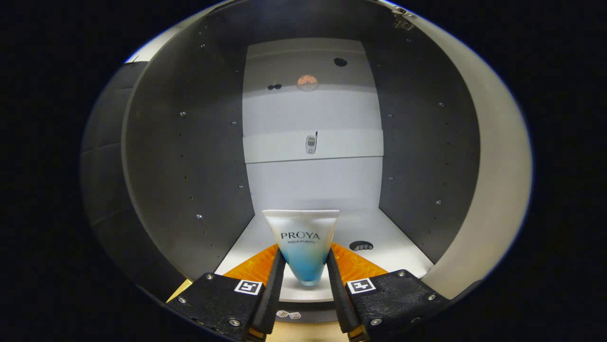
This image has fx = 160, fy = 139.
### Say the depth of the spot at pixel (271, 215). (in inches) Leave out the unit.
3.8

### Please tell me the depth of the spot at pixel (229, 246) as seen from the camera. (in inches) Leave out the unit.
9.1

### hey which is further back, the spot at pixel (217, 266) or the spot at pixel (341, 174)
spot at pixel (341, 174)

### For this photo, is the spot at pixel (258, 92) or the spot at pixel (279, 265) closer to the camera?
spot at pixel (279, 265)

### Please report the distance between the lens and the spot at pixel (214, 76). (in inches) Leave out the unit.
6.9

### I want to know how far the spot at pixel (279, 265) is from the spot at pixel (258, 92). (in inches) Leave out the unit.
15.1

